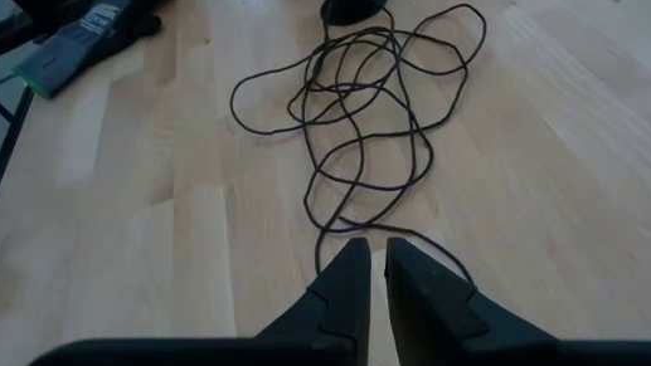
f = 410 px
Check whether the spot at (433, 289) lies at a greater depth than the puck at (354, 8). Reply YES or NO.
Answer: NO
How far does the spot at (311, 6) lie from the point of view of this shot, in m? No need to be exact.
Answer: 0.41
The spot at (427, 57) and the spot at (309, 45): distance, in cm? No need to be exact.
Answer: 12
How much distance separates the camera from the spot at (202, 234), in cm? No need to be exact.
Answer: 29
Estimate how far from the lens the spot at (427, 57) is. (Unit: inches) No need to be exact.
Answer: 12
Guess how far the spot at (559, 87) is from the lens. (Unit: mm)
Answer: 256
